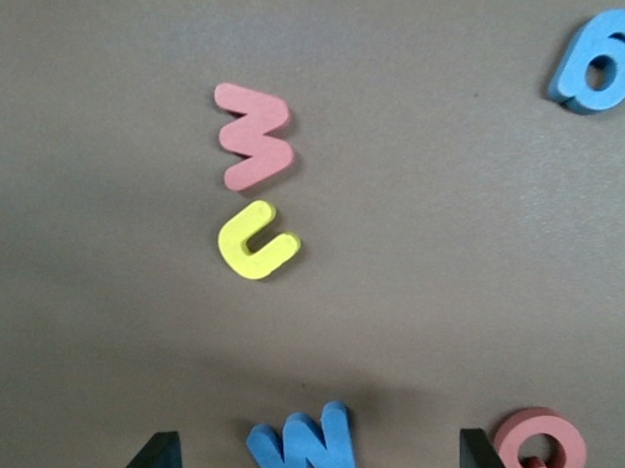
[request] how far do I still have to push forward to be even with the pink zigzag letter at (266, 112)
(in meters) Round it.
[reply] 0.01 m
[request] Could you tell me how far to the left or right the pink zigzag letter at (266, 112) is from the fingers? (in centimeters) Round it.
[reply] left: 2 cm
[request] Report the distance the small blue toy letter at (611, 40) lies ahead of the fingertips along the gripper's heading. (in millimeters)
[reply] 8 mm
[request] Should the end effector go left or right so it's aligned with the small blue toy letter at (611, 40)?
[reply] right
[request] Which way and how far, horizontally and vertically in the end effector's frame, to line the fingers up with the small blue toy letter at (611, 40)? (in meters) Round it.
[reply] right: 0.10 m; up: 0.13 m
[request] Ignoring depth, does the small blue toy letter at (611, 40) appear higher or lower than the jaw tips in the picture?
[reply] higher
